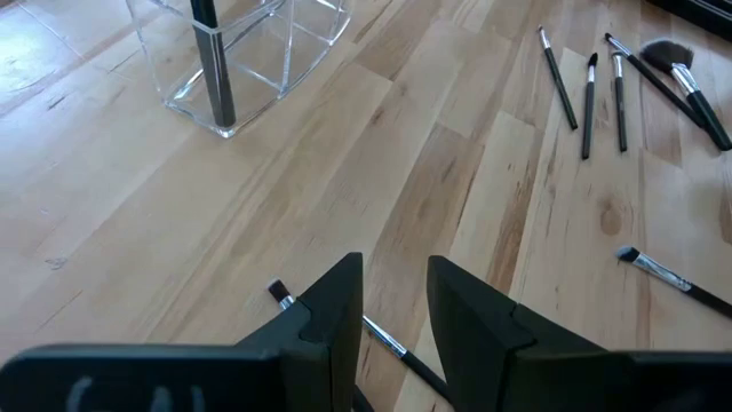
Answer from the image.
With col = int(2 * x / width), which index would the thin black-handled makeup brush at <542, 33> get, column 0 or column 1? Answer: column 1
If the camera image were mistakenly flipped horizontally, would the thin black-handled makeup brush at <542, 33> appear to the left or right of the gripper? Answer: left
